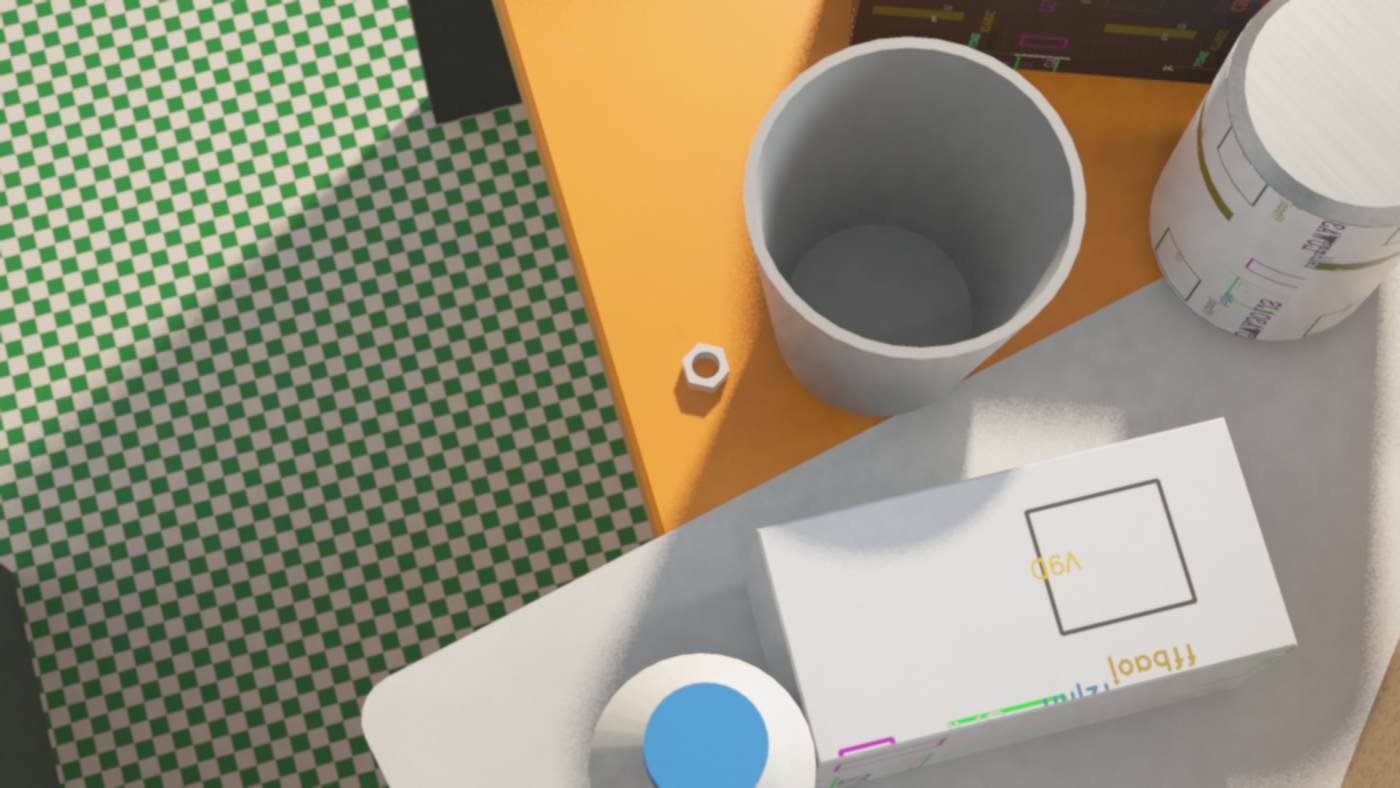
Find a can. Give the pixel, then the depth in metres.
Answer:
(1288, 173), 0.629 metres

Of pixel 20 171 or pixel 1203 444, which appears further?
pixel 20 171

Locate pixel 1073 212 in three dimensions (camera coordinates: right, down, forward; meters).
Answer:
(0.100, -0.049, 0.631)

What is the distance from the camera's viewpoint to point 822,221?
72.1 cm

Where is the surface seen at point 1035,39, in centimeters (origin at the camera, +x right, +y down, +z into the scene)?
(10.4, -11.0, 73.4)

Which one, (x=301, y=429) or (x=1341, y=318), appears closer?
(x=1341, y=318)

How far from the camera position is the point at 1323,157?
0.631 metres

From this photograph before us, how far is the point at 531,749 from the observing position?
69.1 centimetres

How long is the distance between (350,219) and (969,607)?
3.048 ft

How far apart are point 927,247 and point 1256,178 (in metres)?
0.126

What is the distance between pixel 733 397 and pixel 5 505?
841 mm

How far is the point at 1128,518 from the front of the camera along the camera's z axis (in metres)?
0.641

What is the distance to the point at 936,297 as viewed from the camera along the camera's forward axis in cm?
72.9

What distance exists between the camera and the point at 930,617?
63.2cm

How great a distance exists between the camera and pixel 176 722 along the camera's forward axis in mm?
1406

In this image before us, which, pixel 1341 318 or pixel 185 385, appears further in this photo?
pixel 185 385

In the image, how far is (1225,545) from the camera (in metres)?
0.640

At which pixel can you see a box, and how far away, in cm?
(1018, 603), 63.4 cm

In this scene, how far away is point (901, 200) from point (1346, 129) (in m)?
0.142
